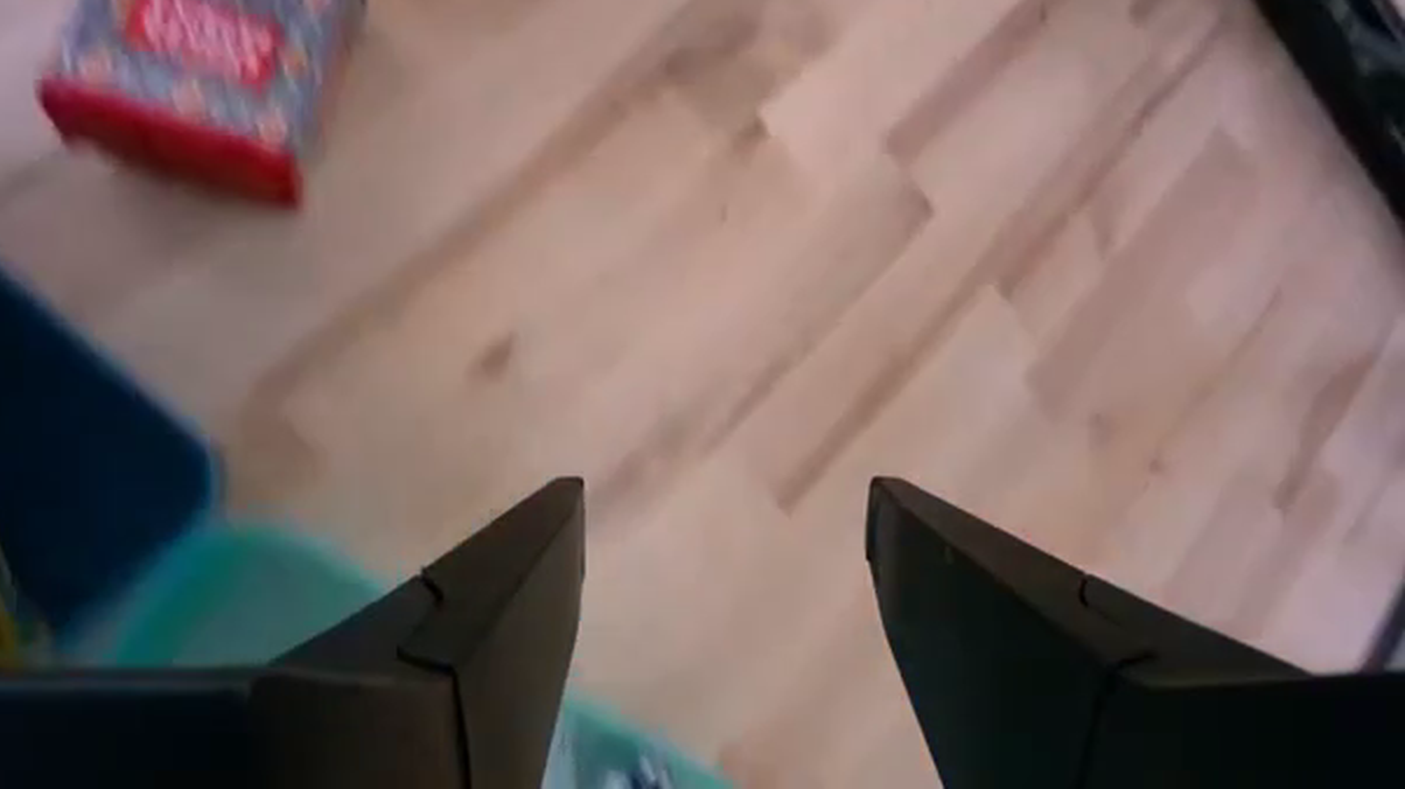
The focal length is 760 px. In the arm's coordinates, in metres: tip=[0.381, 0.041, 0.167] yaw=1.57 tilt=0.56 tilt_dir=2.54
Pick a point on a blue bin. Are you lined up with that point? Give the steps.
Blue bin: at (52, 449)
Going straight down, the gripper lands at: (530, 475)
Gap right in the picture ≈ -0.148 m
Gap up in the picture ≈ 0.010 m
Picture right, in the arm's axes = (cos(yaw), sin(yaw)) = (cos(1.57), sin(1.57)) = (0.001, 1.000)
Picture up, in the arm's axes = (-sin(yaw), cos(yaw)) = (-1.000, 0.001)
Move = gap right × picture right + gap up × picture up = -0.148 × (0.001, 1.000) + 0.010 × (-1.000, 0.001) = (-0.010, -0.148) m
Target = tip + move = (0.381, 0.041) + (-0.010, -0.148) = (0.371, -0.107) m
Length of the move = √((-0.010)² + (-0.148)²) = 0.148 m
Lined up (within 0.02 m)? 0.148 ≥ 0.02, so no
